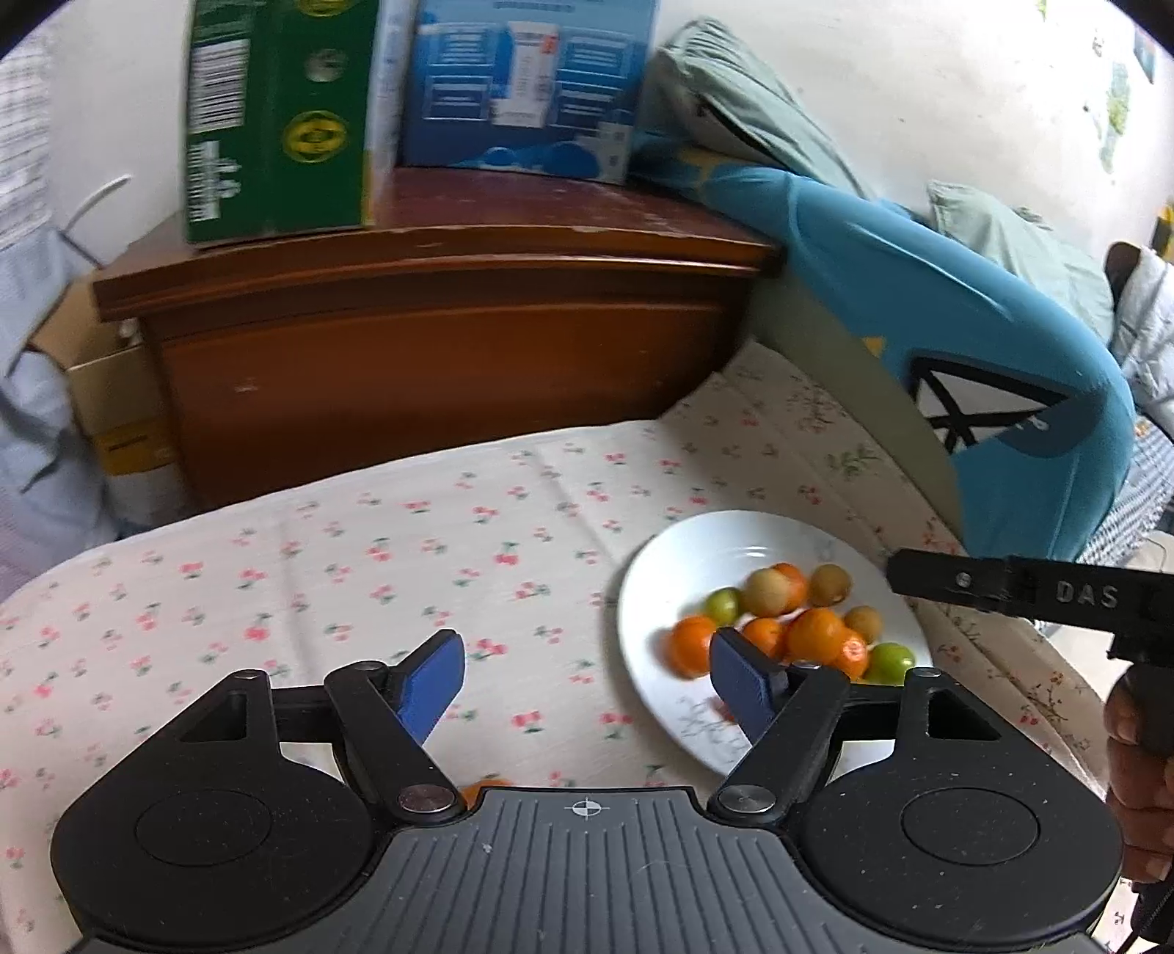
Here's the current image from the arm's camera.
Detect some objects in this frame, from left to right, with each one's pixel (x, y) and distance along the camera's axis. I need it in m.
- brown wooden cabinet: [476, 307]; 0.338 m
- blue box: [541, 86]; 0.416 m
- white plate: [669, 580]; 0.321 m
- orange fruit: [687, 649]; 0.266 m
- green fruit: [723, 607]; 0.292 m
- light green cloth: [728, 101]; 0.372 m
- orange fruit: [767, 635]; 0.275 m
- brown round fruit: [767, 592]; 0.283 m
- light green cloth: [784, 315]; 0.399 m
- orange fruit: [797, 598]; 0.300 m
- orange fruit: [818, 635]; 0.256 m
- brown round fruit: [829, 585]; 0.315 m
- orange fruit: [852, 658]; 0.269 m
- brown round fruit: [866, 621]; 0.293 m
- green fruit: [889, 663]; 0.268 m

